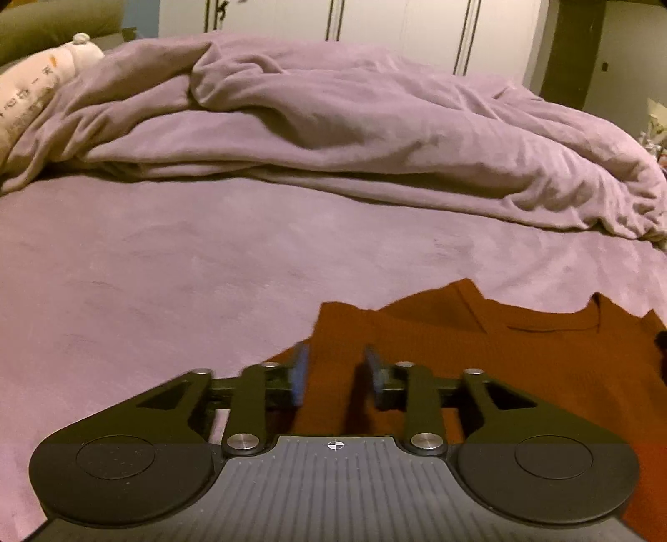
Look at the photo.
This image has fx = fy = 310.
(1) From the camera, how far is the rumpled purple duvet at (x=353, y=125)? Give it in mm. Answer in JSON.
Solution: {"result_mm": 343}
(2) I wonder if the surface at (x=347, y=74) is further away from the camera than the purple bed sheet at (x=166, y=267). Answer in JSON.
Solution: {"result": true}
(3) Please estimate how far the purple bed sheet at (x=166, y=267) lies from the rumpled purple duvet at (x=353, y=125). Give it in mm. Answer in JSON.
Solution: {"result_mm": 262}
